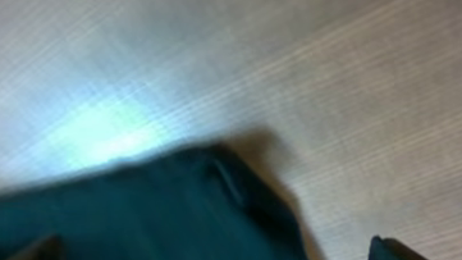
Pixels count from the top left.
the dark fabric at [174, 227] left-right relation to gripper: Left.
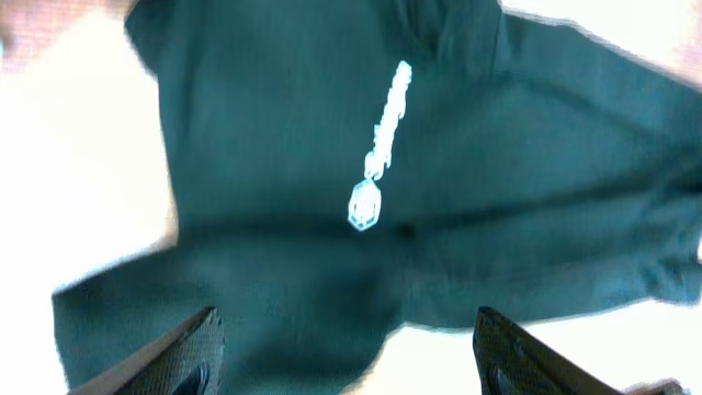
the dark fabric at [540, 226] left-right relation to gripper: Right.
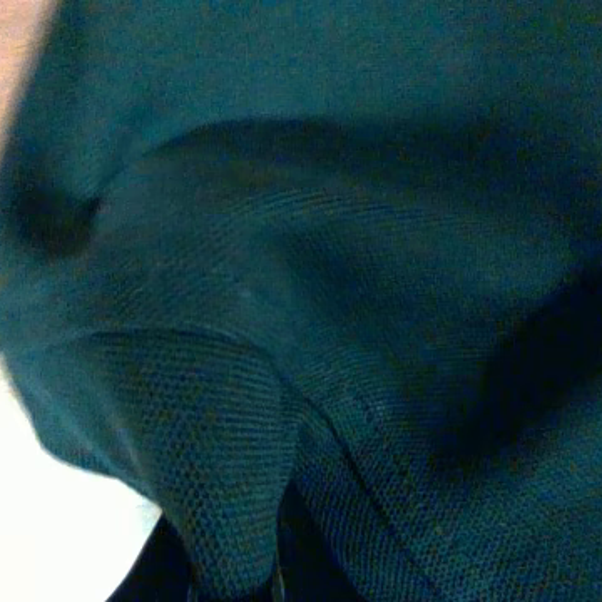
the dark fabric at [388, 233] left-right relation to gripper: Right.
